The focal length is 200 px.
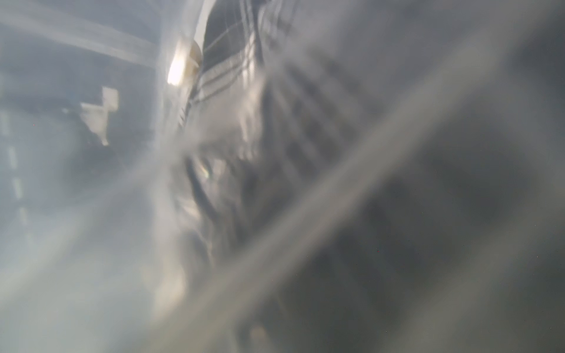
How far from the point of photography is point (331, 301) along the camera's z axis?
8.0cm

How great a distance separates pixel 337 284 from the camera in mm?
109

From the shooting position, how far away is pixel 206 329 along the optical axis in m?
0.067

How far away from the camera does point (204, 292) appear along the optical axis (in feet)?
0.514

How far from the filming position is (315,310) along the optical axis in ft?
0.353

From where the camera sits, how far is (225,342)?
5.11 inches

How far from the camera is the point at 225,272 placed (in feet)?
0.461

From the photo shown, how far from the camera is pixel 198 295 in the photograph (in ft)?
0.578
